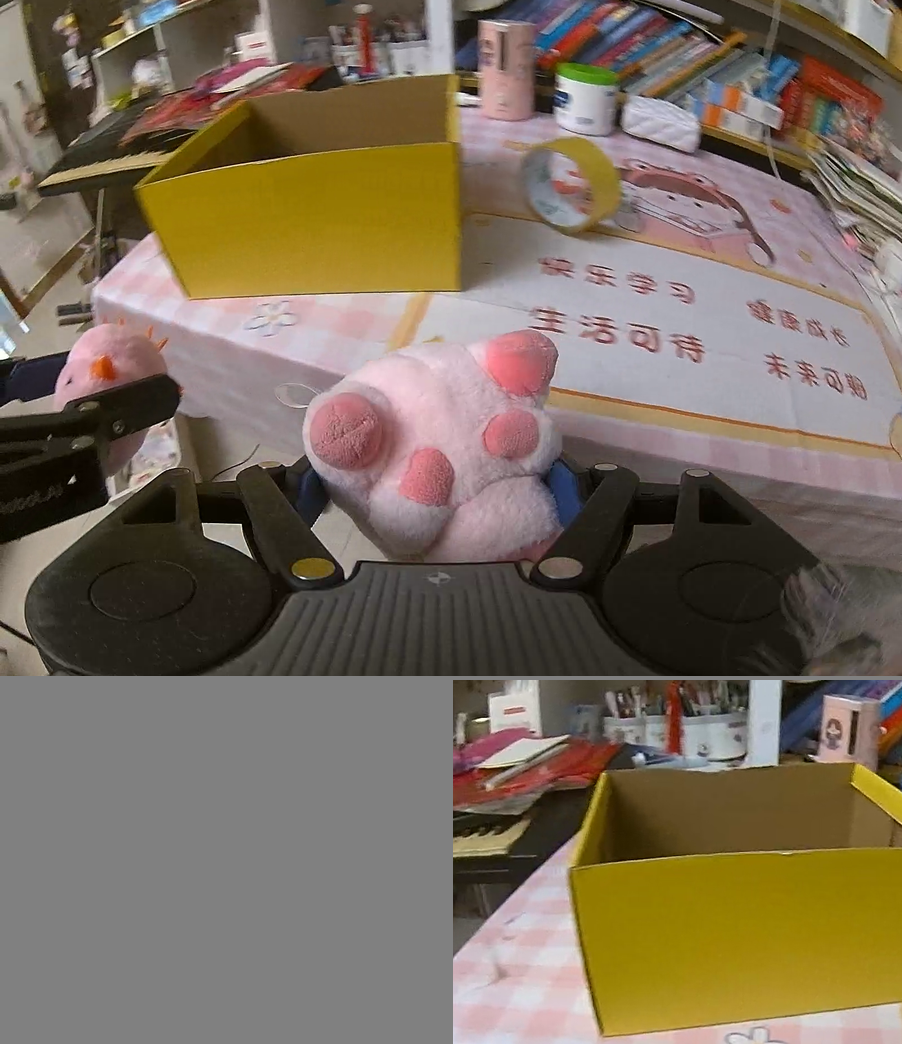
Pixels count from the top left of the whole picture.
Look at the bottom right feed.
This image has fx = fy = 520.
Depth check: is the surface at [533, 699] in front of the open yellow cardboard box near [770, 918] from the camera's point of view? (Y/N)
N
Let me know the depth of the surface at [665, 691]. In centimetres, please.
103.5 cm
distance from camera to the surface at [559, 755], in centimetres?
77.3 cm
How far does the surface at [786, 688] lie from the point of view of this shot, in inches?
31.8 in
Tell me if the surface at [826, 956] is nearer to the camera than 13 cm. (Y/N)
N
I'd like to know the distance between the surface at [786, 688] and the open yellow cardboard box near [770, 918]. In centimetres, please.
63.0 cm
